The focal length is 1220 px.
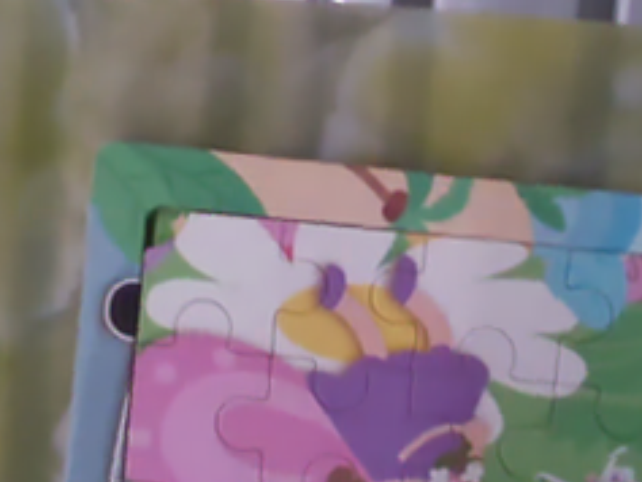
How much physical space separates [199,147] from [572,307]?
9.0 cm

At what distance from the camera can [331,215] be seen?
0.270 metres

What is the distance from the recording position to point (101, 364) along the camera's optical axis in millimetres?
273

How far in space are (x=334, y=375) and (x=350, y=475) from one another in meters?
0.023

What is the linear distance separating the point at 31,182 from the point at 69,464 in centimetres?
6.4

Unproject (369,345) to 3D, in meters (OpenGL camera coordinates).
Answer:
(0.011, -0.023, -0.268)

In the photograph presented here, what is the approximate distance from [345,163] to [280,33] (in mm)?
32

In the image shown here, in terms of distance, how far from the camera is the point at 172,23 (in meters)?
0.278

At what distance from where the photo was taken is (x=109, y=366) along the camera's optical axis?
273mm

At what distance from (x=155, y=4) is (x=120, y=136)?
0.030 meters

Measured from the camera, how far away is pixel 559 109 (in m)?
0.272

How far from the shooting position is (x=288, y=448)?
269mm

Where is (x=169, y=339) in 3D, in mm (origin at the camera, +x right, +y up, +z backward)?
(-34, -22, -271)

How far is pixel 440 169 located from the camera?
0.896 ft

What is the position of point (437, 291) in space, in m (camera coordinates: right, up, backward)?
(0.026, -0.011, -0.268)

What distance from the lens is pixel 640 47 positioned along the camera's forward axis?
271 mm

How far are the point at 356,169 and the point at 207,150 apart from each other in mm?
33

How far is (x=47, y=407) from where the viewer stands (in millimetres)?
277
